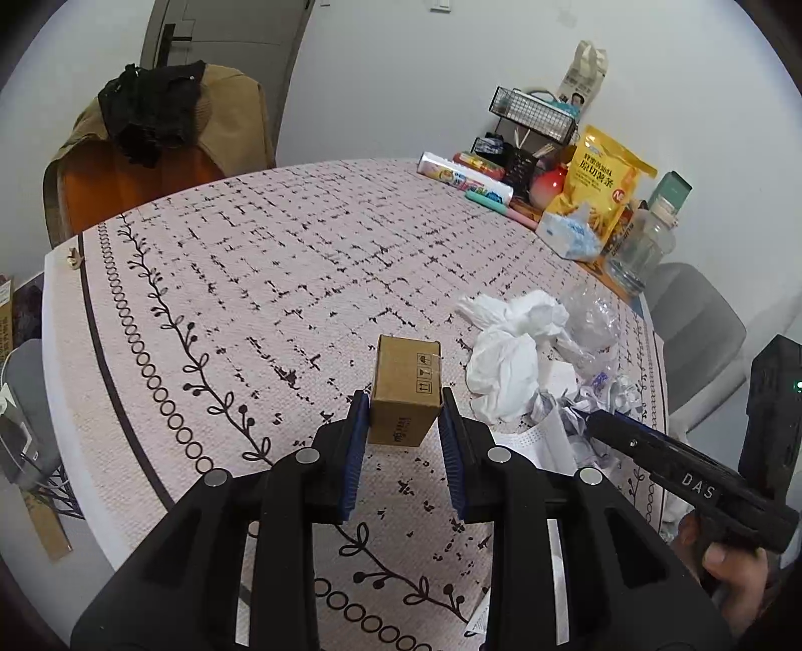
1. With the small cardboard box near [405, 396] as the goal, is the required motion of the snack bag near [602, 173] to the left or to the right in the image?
left
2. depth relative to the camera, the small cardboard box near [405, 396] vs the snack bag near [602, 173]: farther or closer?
closer
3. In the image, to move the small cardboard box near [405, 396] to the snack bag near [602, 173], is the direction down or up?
up
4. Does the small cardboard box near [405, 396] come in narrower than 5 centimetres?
yes
